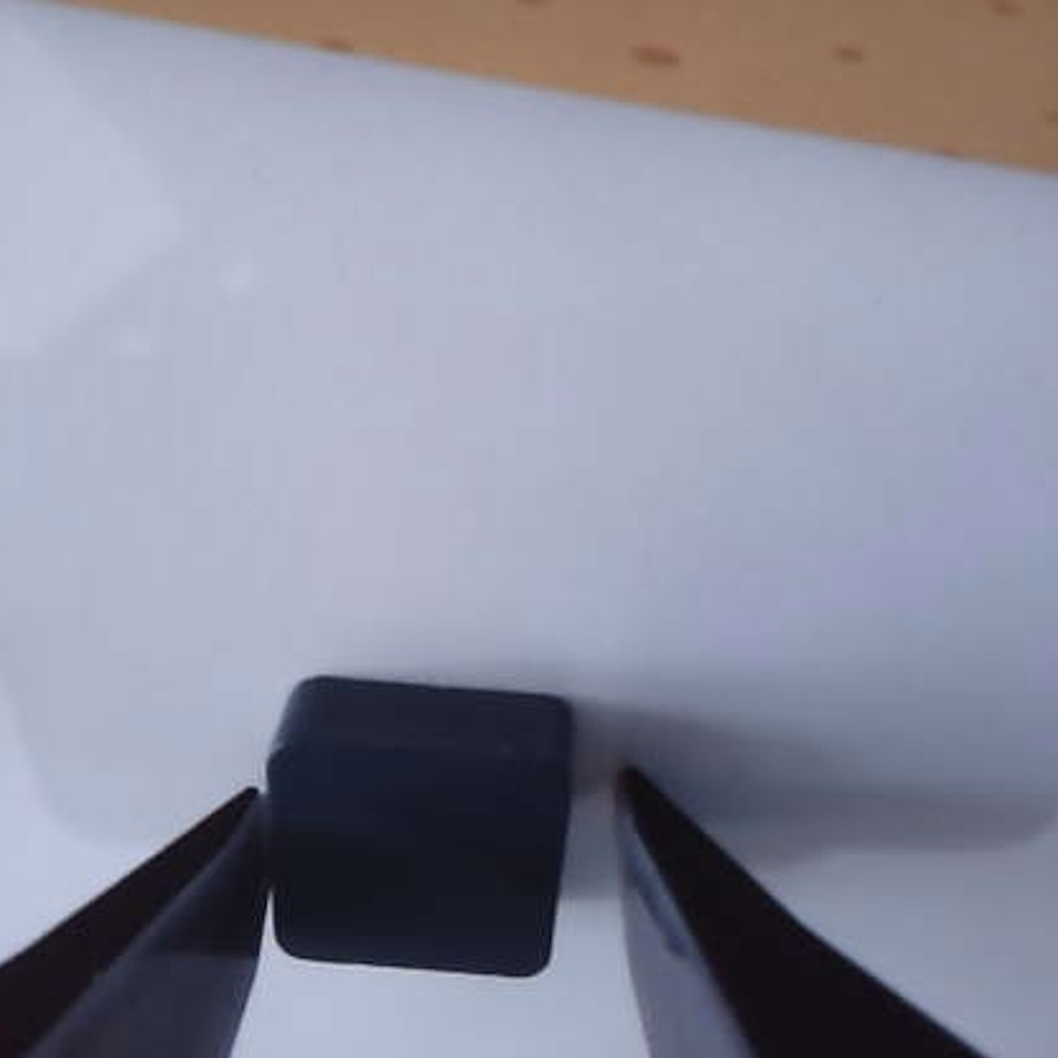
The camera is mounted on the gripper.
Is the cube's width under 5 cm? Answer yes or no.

Yes.

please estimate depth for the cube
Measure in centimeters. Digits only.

11.4

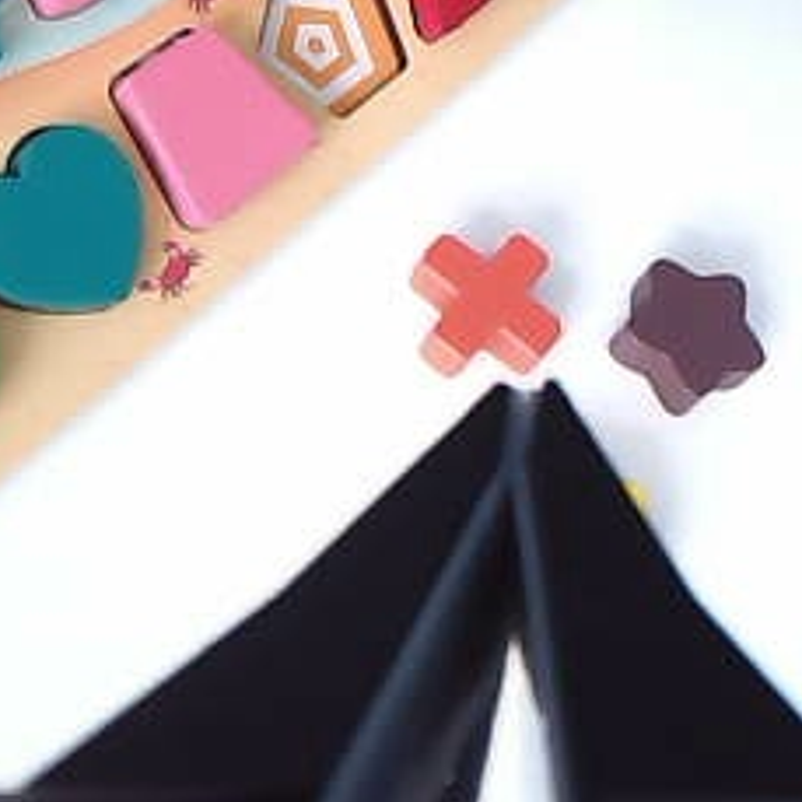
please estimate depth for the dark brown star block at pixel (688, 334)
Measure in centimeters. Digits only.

40.6

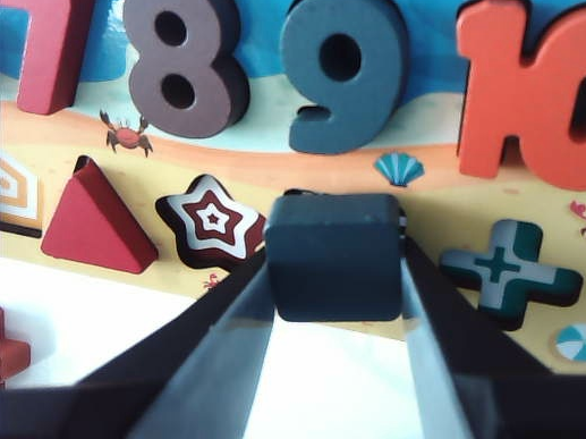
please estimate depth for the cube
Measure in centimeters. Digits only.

11.3

